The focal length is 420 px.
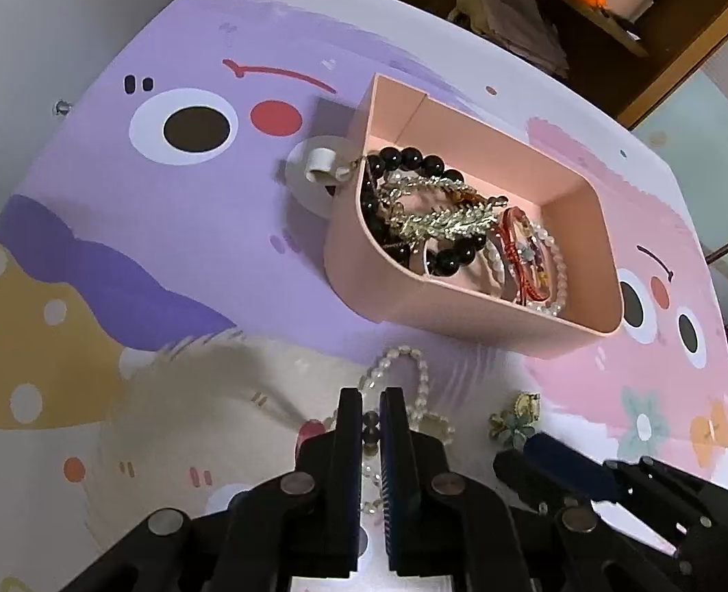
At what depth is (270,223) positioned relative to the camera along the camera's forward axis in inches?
8.39

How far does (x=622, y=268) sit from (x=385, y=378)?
256 millimetres

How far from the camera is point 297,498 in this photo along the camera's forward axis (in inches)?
2.76

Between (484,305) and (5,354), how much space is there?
22.3 cm

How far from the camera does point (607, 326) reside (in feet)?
0.73

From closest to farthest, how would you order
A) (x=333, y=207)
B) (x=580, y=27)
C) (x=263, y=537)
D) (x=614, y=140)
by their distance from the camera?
(x=263, y=537)
(x=333, y=207)
(x=614, y=140)
(x=580, y=27)

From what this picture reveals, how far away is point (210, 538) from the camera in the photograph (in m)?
0.06

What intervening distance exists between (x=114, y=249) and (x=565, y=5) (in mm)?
1424

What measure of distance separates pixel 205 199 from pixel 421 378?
0.14 meters

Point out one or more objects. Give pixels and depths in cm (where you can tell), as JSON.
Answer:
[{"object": "pink box", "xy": [500, 325], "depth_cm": 20.4}, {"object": "gold leaf chain", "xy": [452, 222]}, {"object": "white ring", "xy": [324, 159]}]

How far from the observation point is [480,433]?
0.21 meters

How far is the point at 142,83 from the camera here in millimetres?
221

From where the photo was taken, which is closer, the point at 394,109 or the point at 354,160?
the point at 354,160

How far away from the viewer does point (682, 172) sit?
87.5 centimetres

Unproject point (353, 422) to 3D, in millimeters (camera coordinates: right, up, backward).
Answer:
(-2, -31, -99)

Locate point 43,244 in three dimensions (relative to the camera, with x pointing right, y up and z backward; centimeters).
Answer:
(-15.7, 2.5, -16.3)

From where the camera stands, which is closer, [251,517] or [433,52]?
[251,517]

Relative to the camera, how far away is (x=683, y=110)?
70.5 cm
